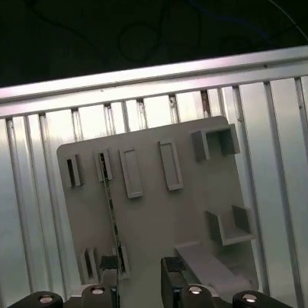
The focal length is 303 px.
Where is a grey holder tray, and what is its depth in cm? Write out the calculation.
Location: (184, 219)
Edge pixels: (72, 237), (242, 203)
Apparent span = sqrt((242 - 72)^2 + (237 - 203)^2) = 173 px
Physical span: about 20.6 cm
Distance from the camera = focal length * physical span / apparent span = 303 * 20.6 / 173 = 36.1 cm
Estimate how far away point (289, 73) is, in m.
0.37
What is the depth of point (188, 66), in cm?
36.9
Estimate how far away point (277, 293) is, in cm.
36.4
